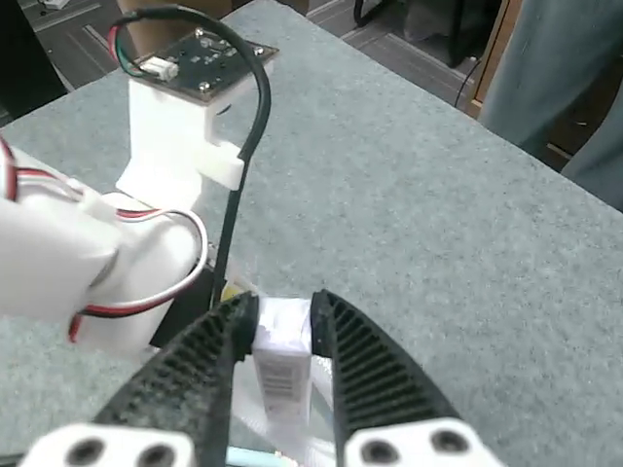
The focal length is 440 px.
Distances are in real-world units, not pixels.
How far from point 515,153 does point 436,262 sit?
0.15 metres

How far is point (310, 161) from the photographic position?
1.431 ft

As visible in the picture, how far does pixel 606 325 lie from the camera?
0.35 meters

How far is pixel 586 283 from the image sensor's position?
1.199ft

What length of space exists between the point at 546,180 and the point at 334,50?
0.918ft

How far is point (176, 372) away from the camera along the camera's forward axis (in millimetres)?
93

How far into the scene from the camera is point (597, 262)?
1.234 feet

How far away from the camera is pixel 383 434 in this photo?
7.6 centimetres

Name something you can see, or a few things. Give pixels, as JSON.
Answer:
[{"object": "printed label", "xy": [276, 366]}]

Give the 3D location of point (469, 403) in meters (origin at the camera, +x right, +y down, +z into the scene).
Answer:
(0.108, 0.122, 0.317)

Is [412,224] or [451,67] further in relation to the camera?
[451,67]

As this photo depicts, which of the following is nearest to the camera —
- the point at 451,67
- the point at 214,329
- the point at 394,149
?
the point at 214,329

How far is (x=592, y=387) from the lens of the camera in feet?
1.06

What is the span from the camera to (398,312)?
353 millimetres

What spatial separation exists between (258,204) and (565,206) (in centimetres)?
28.3

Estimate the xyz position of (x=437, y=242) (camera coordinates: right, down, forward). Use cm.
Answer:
(10.4, 0.8, 38.6)

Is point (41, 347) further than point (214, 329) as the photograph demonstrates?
Yes

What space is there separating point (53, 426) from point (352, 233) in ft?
0.88
